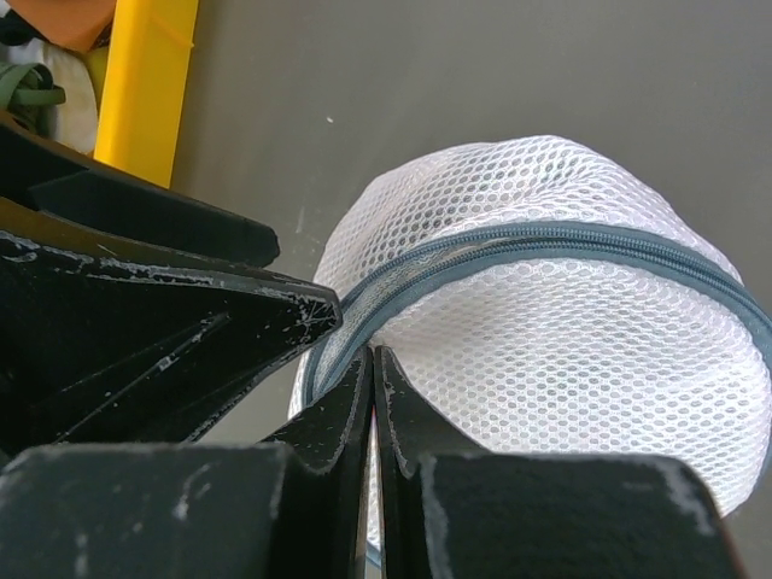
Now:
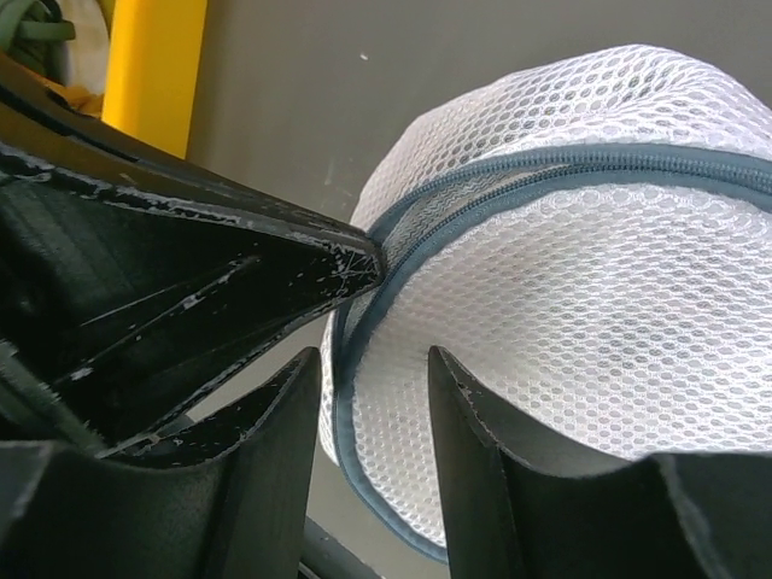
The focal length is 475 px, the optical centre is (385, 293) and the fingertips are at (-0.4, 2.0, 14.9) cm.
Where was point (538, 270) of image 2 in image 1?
[483, 323]
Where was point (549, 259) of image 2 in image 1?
[492, 315]
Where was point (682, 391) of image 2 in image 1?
[606, 418]
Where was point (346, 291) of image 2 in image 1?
[309, 338]
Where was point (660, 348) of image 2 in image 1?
[587, 382]
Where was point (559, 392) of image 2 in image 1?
[505, 424]
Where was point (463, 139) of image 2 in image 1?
[414, 209]
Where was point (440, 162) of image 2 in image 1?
[395, 228]
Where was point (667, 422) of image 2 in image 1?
[596, 445]
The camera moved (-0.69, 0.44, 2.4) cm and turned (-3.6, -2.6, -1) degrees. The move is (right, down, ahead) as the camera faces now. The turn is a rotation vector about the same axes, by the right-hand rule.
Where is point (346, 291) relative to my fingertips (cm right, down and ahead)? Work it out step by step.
Match in image 1: (309, 338)
Lens distortion: small, but the parallax is too slight for a reliable depth
Depth ≈ 13.0 cm
Right of the camera = (x − centre x) × depth ÷ focal length = (346 − 385) × 13.0 ÷ 475 = -1.1 cm
Down from the camera = (y − centre y) × depth ÷ focal length = (291 − 293) × 13.0 ÷ 475 = -0.1 cm
Offset = (right, down, depth) − fingertips = (-1.1, -0.1, 13.0) − (-0.4, 2.0, 14.9) = (-0.7, -2.1, -1.9) cm
Is that point where the fingertips would close? no
